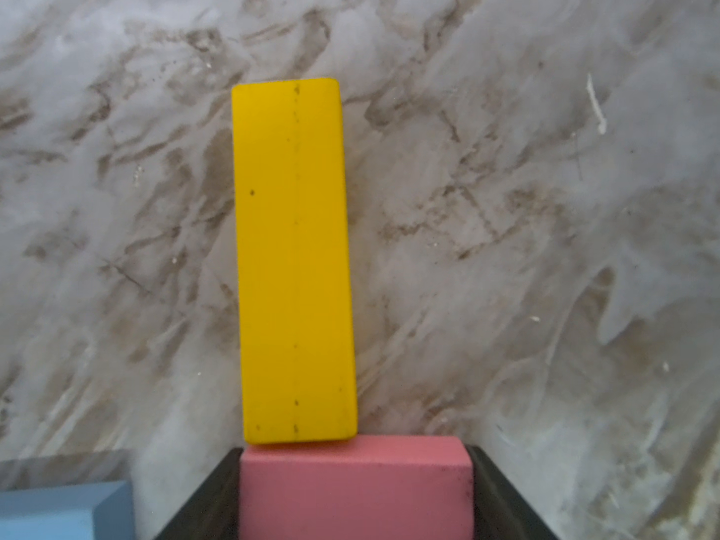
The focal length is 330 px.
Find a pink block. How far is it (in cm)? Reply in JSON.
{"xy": [361, 505], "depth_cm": 8.2}
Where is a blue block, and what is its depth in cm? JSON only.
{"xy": [64, 530], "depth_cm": 8.6}
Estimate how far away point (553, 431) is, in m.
0.099
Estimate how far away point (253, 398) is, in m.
0.087
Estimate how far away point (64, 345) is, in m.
0.103
